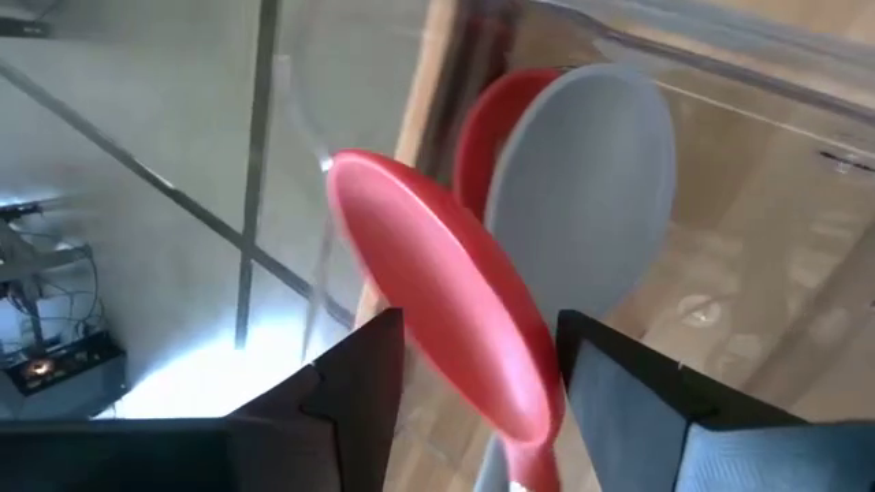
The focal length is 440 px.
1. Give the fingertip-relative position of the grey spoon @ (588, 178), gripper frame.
right 1.5 inches, up 1.1 inches, forward 2.0 inches
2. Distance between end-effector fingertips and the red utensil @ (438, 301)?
1.0 inches
